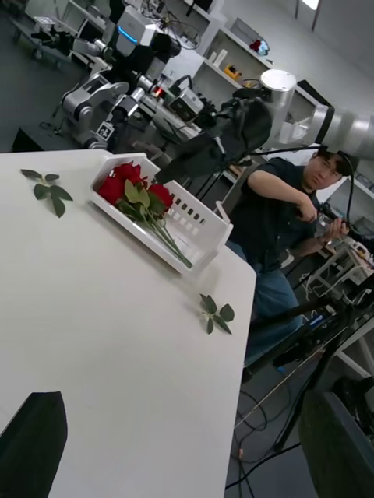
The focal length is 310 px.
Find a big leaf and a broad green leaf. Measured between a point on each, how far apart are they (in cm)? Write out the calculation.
Big leaf: at (132, 192), depth ≈ 77.5 cm
Broad green leaf: at (227, 313), depth ≈ 76.5 cm
Difference in the image plane ≈ 39.0 cm
Depth difference = 77.5 - 76.5 = 1.0 cm
Distance = √(difference in the image plane² + depth difference²) = √(39.0² + 1.0²) = 39.0 cm
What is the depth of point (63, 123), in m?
2.314
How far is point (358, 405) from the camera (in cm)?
201.8
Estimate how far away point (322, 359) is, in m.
1.361
